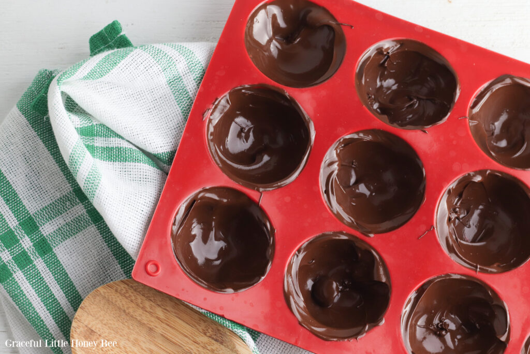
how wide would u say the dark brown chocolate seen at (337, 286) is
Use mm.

about 51 millimeters

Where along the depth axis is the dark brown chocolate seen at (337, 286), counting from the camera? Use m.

about 0.279 meters

